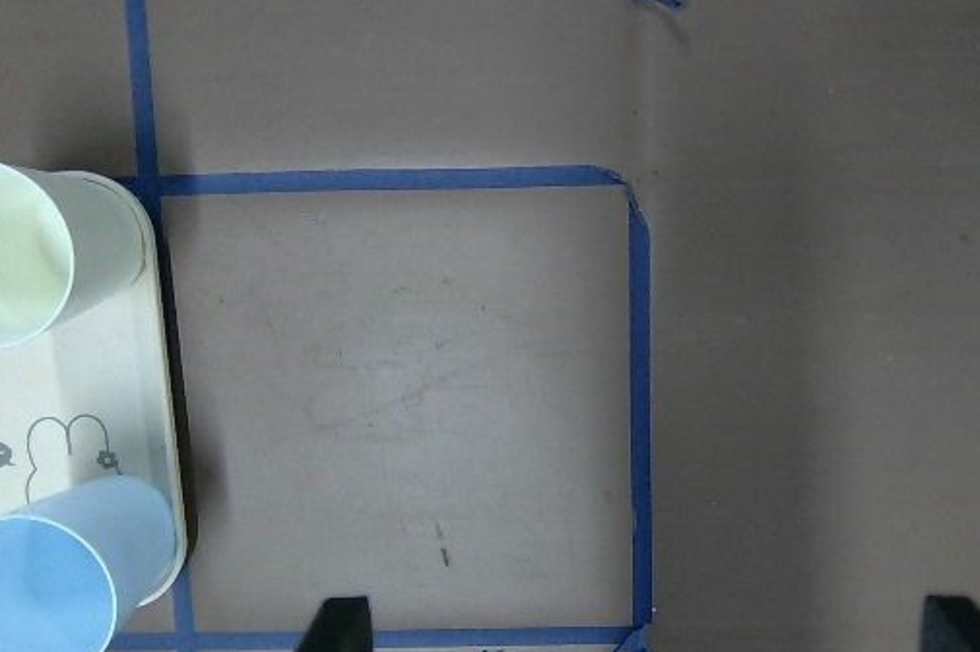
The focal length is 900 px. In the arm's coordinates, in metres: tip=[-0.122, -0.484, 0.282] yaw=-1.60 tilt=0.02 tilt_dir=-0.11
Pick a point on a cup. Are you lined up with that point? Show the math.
Cup: pixel (57, 573)
Going straight down, the gripper lands at: (613, 352)
Offset right in the image ≈ -0.278 m
Offset up in the image ≈ -0.101 m
Image right, in the arm's axes = (cos(yaw), sin(yaw)) = (cos(-1.60), sin(-1.60)) = (-0.029, -1.000)
Image up, in the arm's axes = (-sin(yaw), cos(yaw)) = (1.000, -0.029)
Move = offset right × image right + offset up × image up = -0.278 × (-0.029, -1.000) + (-0.101) × (1.000, -0.029) = (-0.093, 0.281) m
New position = tip + move = (-0.122, -0.484) + (-0.093, 0.281) = (-0.215, -0.203) m
Length of the move = √((-0.093)² + 0.281²) = 0.296 m
Lined up (within 0.02 m)? 0.296 ≥ 0.02, so no
